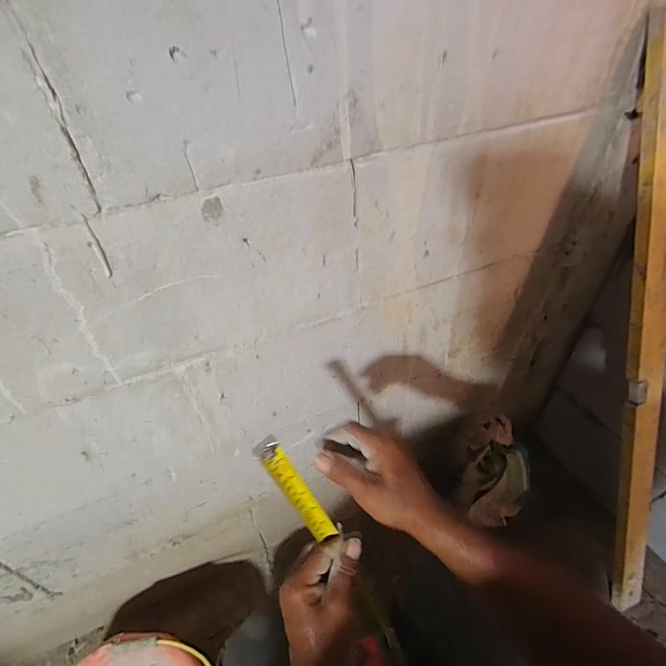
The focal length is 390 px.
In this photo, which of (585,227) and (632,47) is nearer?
(632,47)

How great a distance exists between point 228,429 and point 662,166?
26.86 inches

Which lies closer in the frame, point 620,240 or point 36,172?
point 36,172

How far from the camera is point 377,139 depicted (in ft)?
1.404

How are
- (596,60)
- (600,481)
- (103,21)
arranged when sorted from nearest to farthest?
(103,21) → (596,60) → (600,481)

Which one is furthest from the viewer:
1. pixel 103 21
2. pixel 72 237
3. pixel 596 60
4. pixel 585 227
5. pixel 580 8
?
pixel 585 227

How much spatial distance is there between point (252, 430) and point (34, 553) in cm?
38.4

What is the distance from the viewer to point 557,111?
19.82 inches

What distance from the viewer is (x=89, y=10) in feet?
0.929

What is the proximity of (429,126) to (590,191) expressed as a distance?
337 mm

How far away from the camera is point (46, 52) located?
0.937 feet

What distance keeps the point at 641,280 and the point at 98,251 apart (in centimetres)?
68.1

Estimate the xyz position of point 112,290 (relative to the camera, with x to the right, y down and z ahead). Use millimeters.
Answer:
(-229, -44, 400)

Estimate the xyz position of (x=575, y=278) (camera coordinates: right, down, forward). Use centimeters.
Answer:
(44.7, -9.8, 73.6)

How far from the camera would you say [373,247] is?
1.671ft

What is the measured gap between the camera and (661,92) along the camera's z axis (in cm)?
48.5

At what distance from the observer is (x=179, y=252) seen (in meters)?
0.408

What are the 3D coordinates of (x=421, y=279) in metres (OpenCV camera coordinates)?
(0.130, -0.077, 0.580)

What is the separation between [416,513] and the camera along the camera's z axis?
342 mm

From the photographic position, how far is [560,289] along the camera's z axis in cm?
74.6

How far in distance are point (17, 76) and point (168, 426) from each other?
0.403m

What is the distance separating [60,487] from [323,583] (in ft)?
1.318

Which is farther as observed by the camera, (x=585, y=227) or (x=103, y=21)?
(x=585, y=227)
